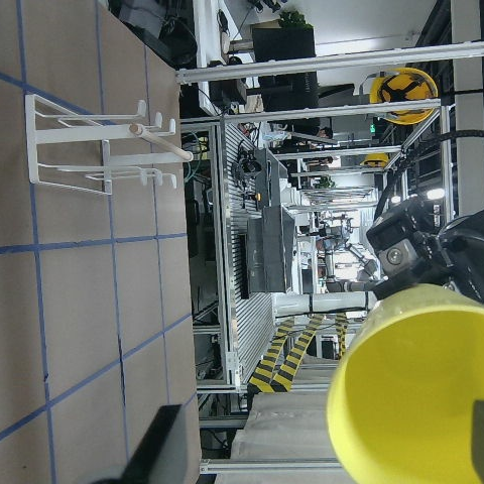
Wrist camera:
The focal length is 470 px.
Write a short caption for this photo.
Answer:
Robot workspace with a white wire rack
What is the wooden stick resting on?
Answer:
The wooden stick is resting on the white wire rack.
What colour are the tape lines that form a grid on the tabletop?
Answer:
Blue
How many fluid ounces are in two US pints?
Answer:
32 fluid ounces
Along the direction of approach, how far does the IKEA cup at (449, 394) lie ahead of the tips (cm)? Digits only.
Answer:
5.1
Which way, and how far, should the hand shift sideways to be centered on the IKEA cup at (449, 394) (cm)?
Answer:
5.9 to the right
